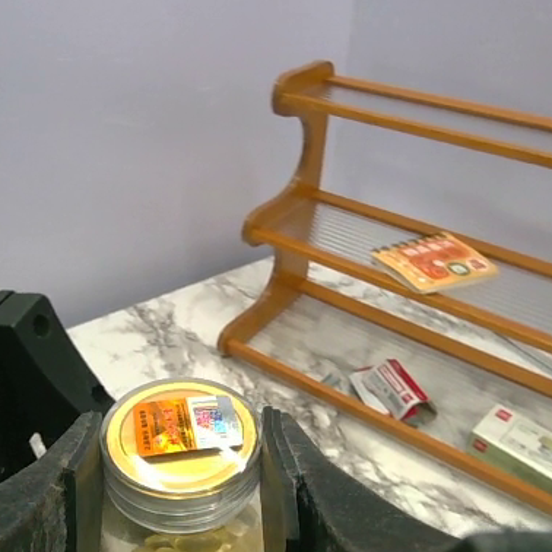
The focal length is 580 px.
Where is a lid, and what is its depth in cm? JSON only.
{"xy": [174, 492], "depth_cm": 12.6}
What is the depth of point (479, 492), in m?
0.557
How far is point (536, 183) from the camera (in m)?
0.632
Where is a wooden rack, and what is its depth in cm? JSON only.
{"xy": [311, 94], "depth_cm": 59.3}
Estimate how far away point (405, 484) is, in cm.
56.5
